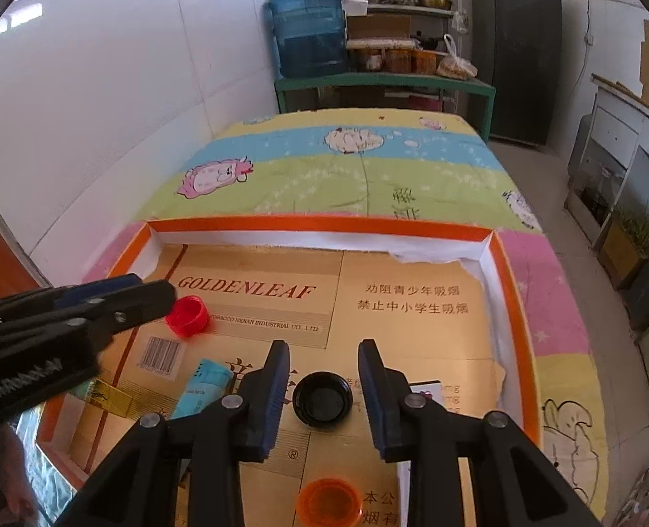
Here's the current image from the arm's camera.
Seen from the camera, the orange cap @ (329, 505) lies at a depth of 0.10 m.
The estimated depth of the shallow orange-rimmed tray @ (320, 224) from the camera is 0.20 m.
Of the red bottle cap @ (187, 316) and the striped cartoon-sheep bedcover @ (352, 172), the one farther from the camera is the striped cartoon-sheep bedcover.
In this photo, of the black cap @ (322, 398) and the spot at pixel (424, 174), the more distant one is the spot at pixel (424, 174).
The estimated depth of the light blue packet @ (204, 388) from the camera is 0.13 m.
